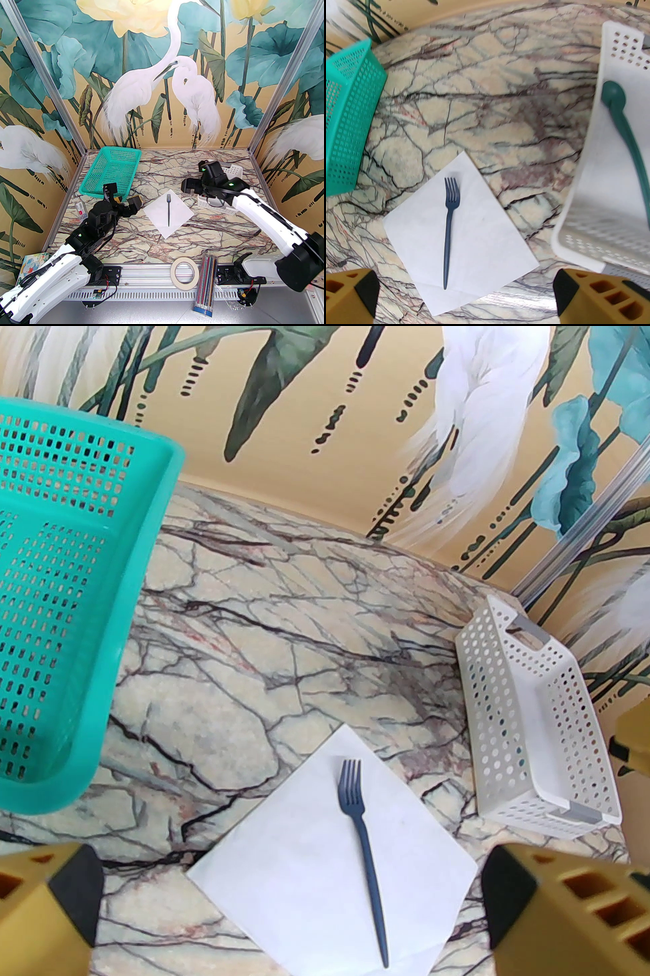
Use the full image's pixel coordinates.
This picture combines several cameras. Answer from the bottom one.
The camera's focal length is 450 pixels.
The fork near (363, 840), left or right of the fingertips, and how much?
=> 0.066 m to the right
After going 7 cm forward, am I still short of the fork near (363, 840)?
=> yes
